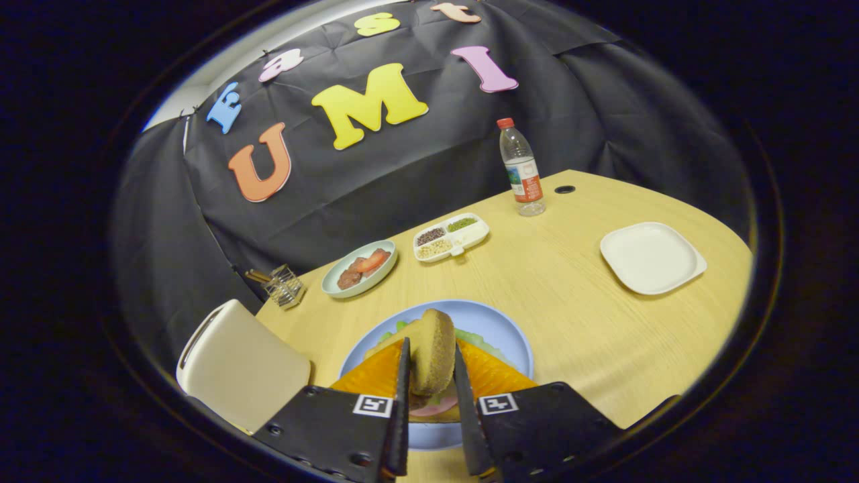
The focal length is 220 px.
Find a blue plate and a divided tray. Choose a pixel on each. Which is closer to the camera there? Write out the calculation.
Blue plate: pixel (500, 328), depth ~ 19.7 cm
Divided tray: pixel (451, 237), depth ~ 45.1 cm
Comparison: 19.7 < 45.1
Closer to the camera: blue plate
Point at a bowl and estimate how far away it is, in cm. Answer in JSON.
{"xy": [358, 270], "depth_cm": 47.2}
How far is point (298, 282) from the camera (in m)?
0.507
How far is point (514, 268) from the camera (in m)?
0.309
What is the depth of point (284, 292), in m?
0.438
